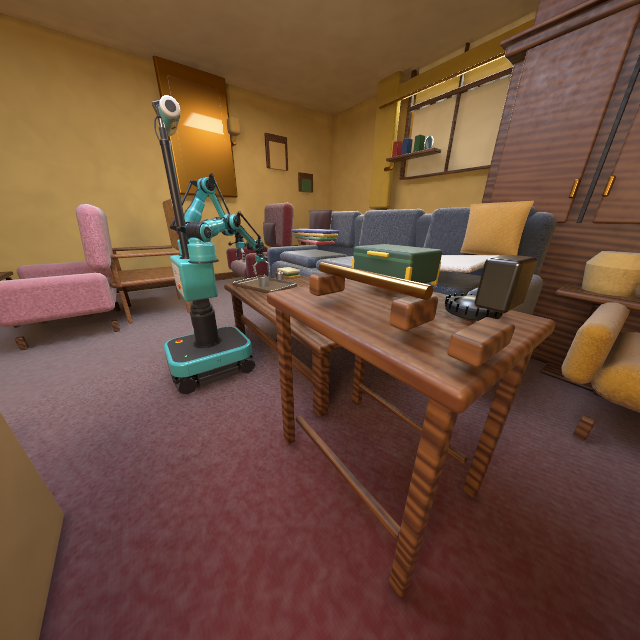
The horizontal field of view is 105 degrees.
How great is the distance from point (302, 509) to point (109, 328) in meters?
2.822

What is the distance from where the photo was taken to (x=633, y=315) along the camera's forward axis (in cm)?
161.2

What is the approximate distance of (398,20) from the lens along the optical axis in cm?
263.8

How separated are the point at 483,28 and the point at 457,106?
0.660 m

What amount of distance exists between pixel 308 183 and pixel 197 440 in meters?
5.244

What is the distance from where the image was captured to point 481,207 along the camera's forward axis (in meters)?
1.787

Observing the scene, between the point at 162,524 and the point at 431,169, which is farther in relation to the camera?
the point at 431,169

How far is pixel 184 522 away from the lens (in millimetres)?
955

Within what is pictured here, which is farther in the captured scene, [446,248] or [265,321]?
[265,321]

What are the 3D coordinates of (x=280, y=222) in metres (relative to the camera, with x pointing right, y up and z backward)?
(-0.600, 1.482, -3.711)

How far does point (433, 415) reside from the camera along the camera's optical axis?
50.8cm

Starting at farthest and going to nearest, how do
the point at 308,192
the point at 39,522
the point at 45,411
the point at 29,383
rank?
the point at 308,192
the point at 29,383
the point at 45,411
the point at 39,522

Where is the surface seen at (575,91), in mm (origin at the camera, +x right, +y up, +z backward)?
(1656, 1481, -1583)

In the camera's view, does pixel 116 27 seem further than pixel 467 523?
Yes

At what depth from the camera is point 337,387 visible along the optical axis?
5.682ft

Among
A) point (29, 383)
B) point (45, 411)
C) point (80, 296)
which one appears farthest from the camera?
point (80, 296)

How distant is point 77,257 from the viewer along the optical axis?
3.484 metres

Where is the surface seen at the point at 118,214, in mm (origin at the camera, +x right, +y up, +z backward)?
(-2971, 1556, -3601)

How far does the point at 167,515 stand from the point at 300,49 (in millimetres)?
4733

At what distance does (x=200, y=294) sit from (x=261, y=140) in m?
4.234

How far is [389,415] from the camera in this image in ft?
4.877

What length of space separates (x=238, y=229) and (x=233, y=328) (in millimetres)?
804

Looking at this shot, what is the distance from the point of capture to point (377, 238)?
2694mm
